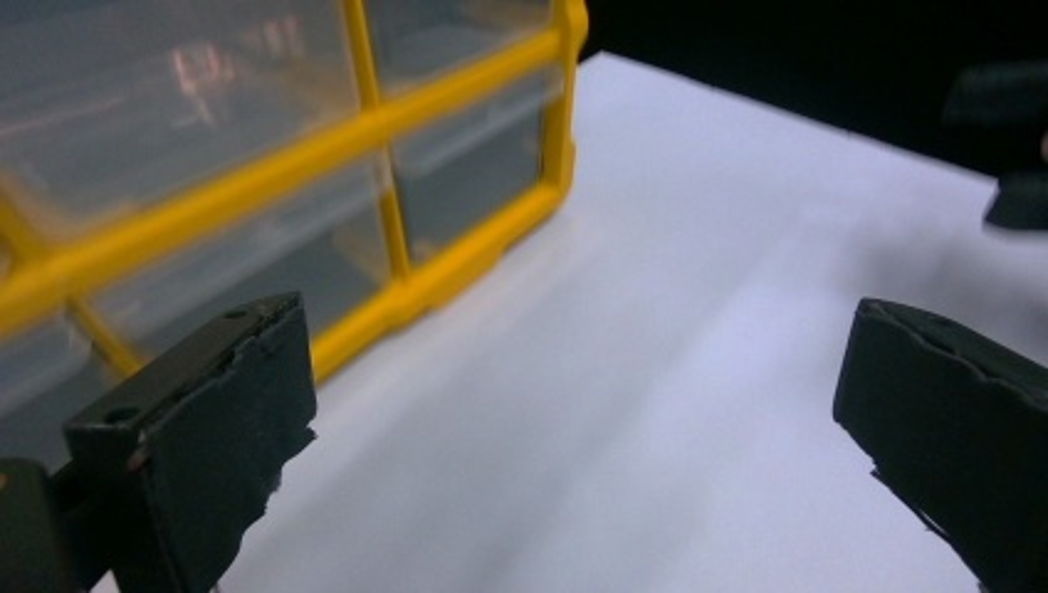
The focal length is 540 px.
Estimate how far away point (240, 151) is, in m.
0.185
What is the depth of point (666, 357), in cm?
28.8
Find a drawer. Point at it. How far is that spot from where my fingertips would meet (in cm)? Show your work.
Where the fingertips would meet: pixel (569, 332), depth ≈ 11.4 cm
Drawer: pixel (255, 263), depth ≈ 19.5 cm
Ahead = object depth − fingertip depth = 19.5 − 11.4 = 8.1 cm
Right of the fingertips ≈ -10.7 cm
Down from the fingertips ≈ -2.0 cm
Straight-line distance = √(ahead² + right² + down²) = √(8.1² + (-10.7)² + (-2.0)²) = 13.6 cm
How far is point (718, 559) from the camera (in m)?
0.217
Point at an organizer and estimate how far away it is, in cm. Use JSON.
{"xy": [263, 147], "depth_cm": 19.0}
